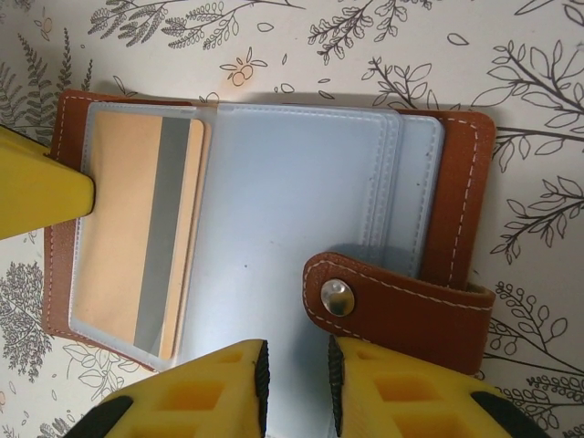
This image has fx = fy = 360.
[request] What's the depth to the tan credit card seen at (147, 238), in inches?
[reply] 5.1 in.
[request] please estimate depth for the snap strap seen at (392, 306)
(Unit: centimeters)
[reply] 8.0 cm.
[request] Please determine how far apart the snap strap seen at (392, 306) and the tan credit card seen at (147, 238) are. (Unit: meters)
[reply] 0.092 m.
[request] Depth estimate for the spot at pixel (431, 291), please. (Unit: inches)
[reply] 3.0 in.
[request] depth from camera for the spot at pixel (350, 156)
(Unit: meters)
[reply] 0.093 m.
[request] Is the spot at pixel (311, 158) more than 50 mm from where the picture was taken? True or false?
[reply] True.
